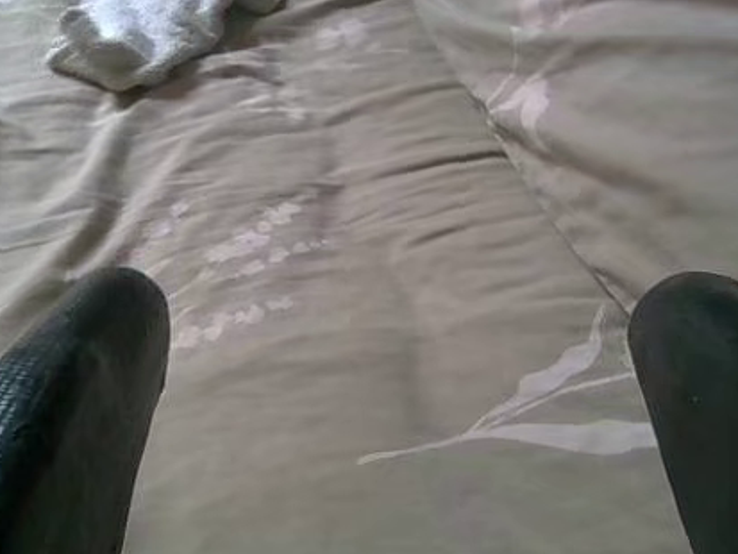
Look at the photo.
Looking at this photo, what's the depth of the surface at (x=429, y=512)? About 30.5 centimeters
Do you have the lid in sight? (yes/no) No
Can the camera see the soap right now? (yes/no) No
